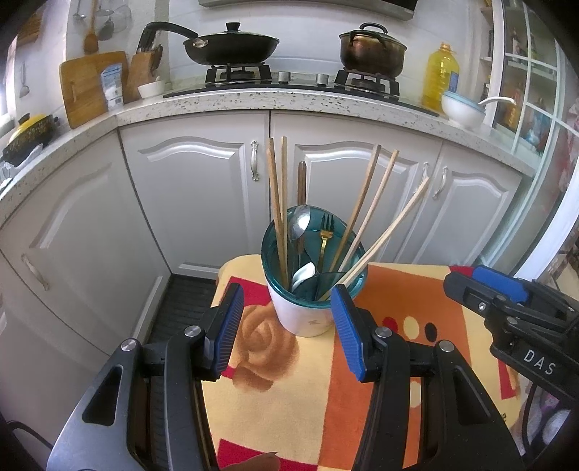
(1) From the camera's point of view, is the metal spoon at column 301, row 221 or the gold fork at column 325, row 232 farther away?
Solution: the gold fork
(2) What is the depth value of the cloth-covered table at column 289, row 398, in centimeters?
Solution: about 22.8 cm
(3) between point column 138, row 72 and point column 198, row 339 which is further from camera
Solution: point column 138, row 72
(4) Would the white ceramic spoon at column 303, row 274 be more than 10 cm from the camera in this shot?
Solution: yes
(5) I wonder if point column 376, row 212 is further away from the camera than point column 258, row 133.
Solution: yes
(6) In this picture, how far from the camera is point column 461, row 225, in centimeters?
Solution: about 60.6 cm
(7) please estimate depth for point column 318, row 142
Measure in centimeters.
Solution: about 48.5 cm
